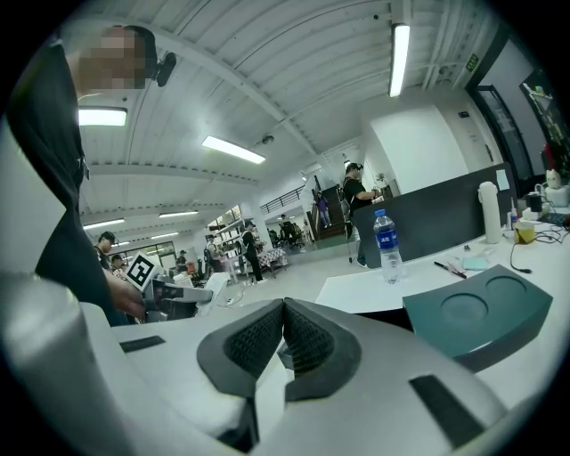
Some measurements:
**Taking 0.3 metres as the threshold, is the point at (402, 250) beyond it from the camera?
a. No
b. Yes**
b

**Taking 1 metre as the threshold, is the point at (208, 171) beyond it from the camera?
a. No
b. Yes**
b

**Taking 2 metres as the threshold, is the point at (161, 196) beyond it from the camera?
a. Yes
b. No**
a

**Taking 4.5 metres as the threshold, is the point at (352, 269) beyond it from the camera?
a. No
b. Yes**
a

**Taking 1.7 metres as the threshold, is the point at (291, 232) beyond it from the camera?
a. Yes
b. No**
a

